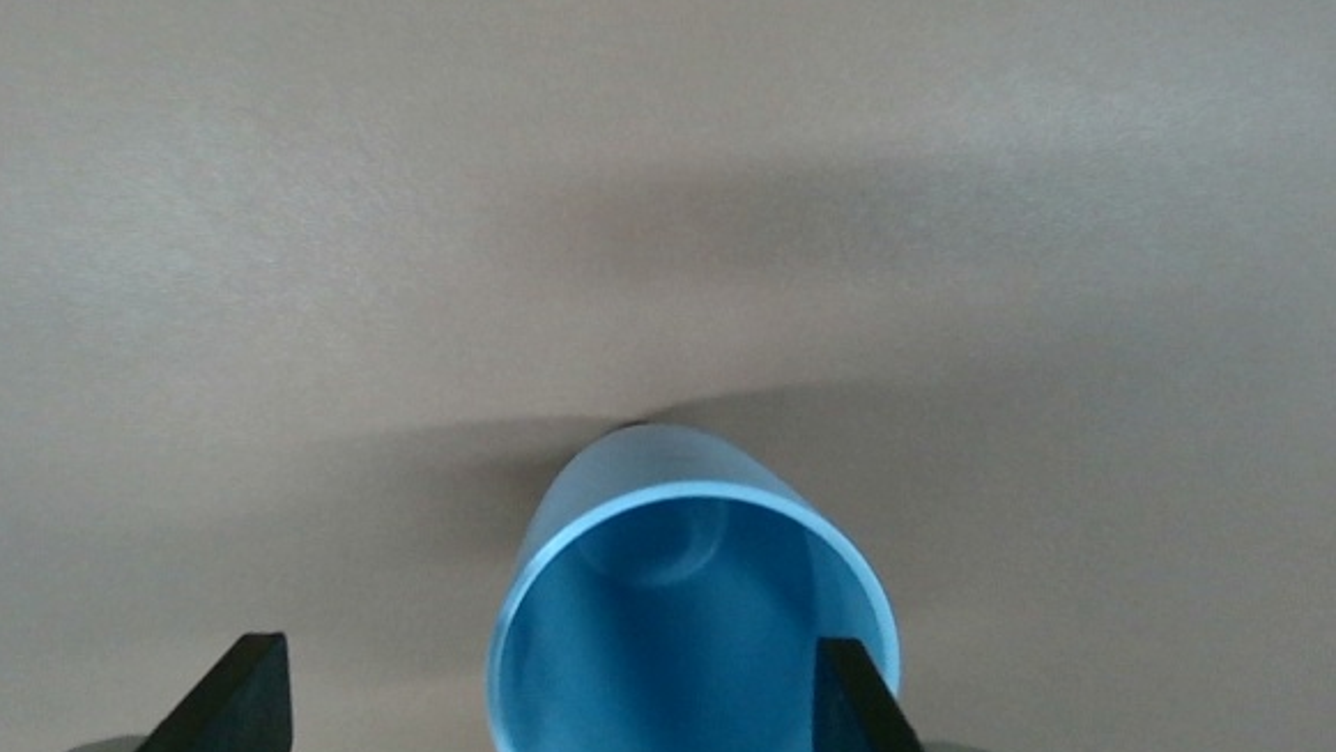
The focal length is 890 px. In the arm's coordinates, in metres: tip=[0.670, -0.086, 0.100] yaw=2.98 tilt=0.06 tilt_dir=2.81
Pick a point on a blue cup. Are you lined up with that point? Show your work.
Blue cup: pixel (679, 582)
Going straight down, the gripper lands at: (552, 592)
Error right in the image ≈ 0.036 m
Error up in the image ≈ -0.013 m
Image right, in the arm's axes = (cos(yaw), sin(yaw)) = (cos(2.98), sin(2.98)) = (-0.987, 0.161)
Image up, in the arm's axes = (-sin(yaw), cos(yaw)) = (-0.161, -0.987)
Move = error right * image right + error up * image up = 0.036 * (-0.987, 0.161) + (-0.013) * (-0.161, -0.987) = (-0.033, 0.019) m
Goal = tip + move = (0.670, -0.086) + (-0.033, 0.019) = (0.637, -0.067) m
Length of the move = sqrt((-0.033)^2 + 0.019^2) = 0.038 m
Lined up (within 0.02 m)? 0.038 >= 0.02, so no
